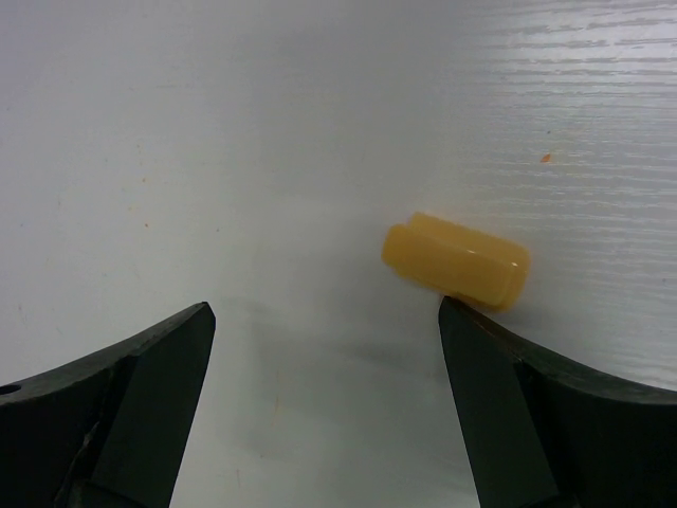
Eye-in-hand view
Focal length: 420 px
Ignoring sideways offset, the little orange cap at (457, 260) is ahead of the fingertips along the gripper's pointing direction by 0.8 centimetres.
Aligning the TCP with the little orange cap at (457, 260) requires a shift to the right.
